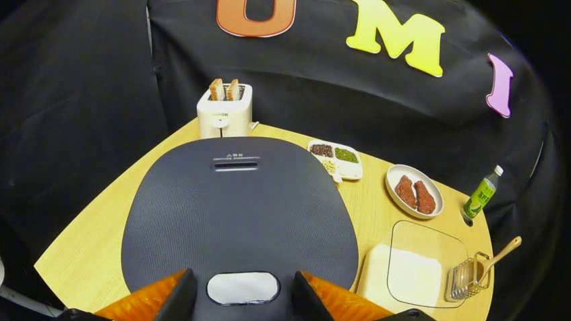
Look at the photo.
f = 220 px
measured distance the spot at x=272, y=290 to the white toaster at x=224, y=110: 37.5 centimetres
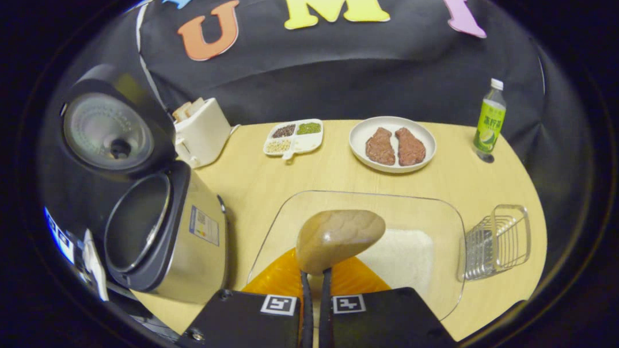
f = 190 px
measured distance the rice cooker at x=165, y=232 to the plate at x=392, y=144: 46.4 centimetres
